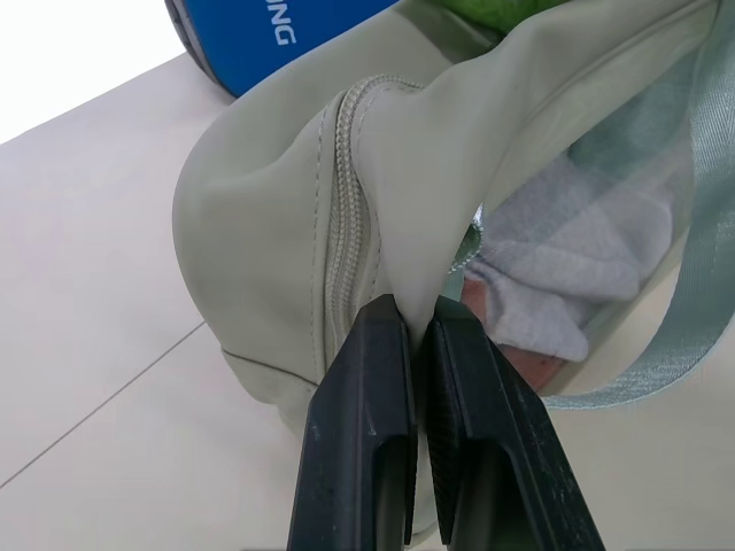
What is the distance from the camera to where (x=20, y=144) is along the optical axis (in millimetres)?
464

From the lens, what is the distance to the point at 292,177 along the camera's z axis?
0.340 ft

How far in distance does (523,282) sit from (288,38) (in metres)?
0.350

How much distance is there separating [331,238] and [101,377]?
0.723 ft

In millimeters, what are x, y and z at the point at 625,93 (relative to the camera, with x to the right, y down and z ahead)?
(65, -47, 113)

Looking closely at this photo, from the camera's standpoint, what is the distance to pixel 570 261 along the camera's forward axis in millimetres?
180

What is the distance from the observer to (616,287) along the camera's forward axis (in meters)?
0.184

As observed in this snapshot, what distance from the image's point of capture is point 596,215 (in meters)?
0.181

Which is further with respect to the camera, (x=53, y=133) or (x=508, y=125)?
(x=53, y=133)

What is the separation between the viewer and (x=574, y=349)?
0.184 metres

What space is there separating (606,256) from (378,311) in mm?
138

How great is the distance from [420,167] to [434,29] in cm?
8.7

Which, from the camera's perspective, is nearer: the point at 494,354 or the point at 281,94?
the point at 494,354

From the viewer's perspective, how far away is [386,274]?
9.4 cm

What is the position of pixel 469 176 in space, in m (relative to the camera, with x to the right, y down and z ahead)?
(0.019, -0.019, 0.084)

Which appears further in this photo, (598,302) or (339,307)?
(598,302)

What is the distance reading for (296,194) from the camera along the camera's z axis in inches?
4.09

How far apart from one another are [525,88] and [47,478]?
270 millimetres

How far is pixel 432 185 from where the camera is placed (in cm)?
8.5

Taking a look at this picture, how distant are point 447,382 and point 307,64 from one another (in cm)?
10.8

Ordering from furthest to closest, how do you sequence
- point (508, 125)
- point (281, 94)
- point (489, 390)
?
point (281, 94), point (508, 125), point (489, 390)

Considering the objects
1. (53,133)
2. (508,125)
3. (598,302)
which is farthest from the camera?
(53,133)

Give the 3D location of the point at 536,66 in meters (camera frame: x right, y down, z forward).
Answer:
(0.036, -0.045, 0.096)
